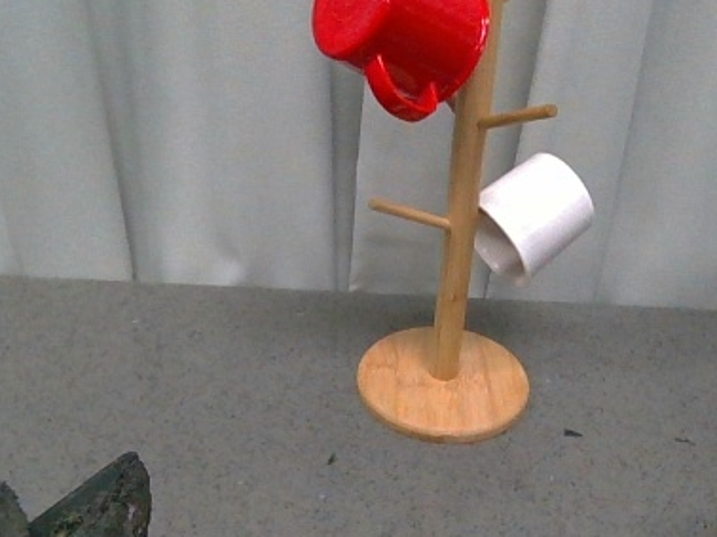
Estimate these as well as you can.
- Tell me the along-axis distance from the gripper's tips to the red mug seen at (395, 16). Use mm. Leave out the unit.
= 324
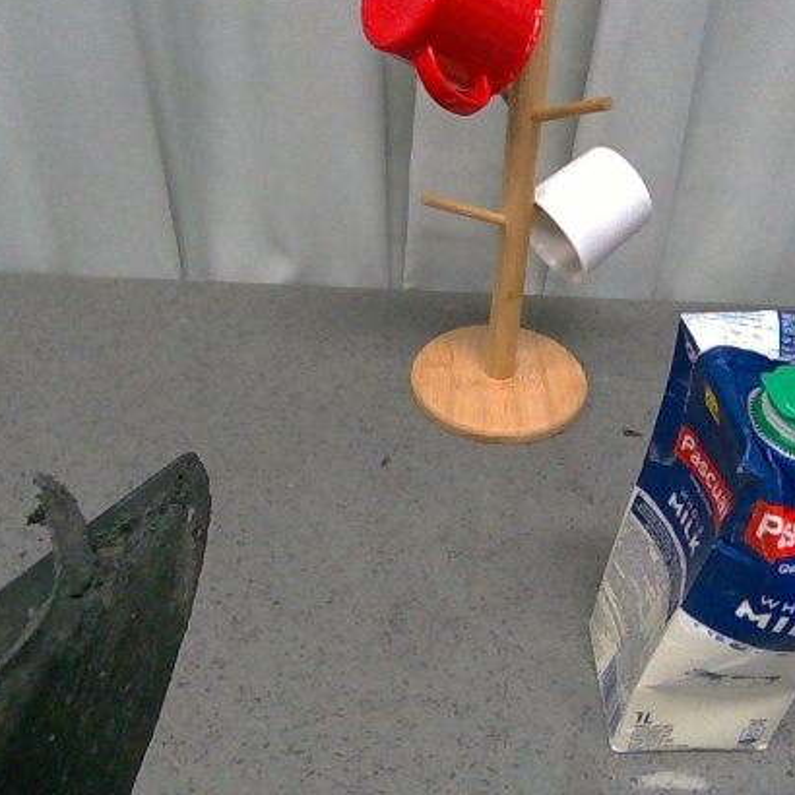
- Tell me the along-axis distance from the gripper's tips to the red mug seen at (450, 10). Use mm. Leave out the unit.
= 325
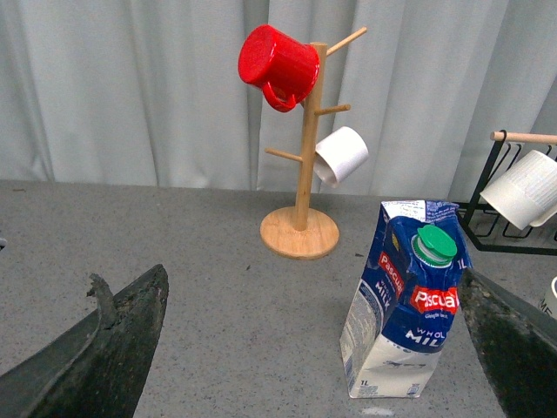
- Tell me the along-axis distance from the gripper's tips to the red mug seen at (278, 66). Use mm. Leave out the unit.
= 327
